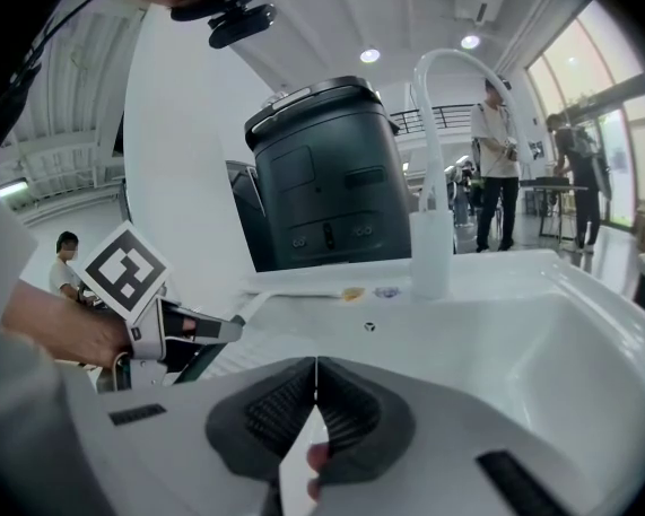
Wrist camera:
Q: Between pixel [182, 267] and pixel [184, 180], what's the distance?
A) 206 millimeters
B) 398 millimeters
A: A
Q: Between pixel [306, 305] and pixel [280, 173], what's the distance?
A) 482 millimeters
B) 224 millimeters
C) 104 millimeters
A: A
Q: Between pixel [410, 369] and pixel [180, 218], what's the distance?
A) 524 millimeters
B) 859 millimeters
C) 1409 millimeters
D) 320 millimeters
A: A
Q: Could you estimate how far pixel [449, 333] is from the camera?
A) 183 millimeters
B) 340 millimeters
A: A
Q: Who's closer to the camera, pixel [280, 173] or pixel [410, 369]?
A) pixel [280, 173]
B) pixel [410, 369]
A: B
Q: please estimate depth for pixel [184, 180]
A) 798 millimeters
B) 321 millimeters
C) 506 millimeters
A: B
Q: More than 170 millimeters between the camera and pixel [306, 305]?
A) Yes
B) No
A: A
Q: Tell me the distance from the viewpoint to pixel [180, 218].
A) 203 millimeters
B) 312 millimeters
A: B
